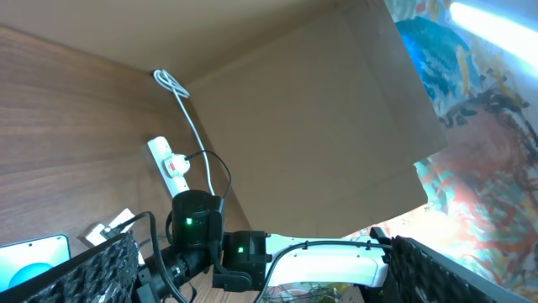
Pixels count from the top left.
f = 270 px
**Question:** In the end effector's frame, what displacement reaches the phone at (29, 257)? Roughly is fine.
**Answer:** The gripper should go 11 in to the left, 7 in down and 6 in forward.

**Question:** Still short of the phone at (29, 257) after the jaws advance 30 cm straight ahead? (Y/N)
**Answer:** N

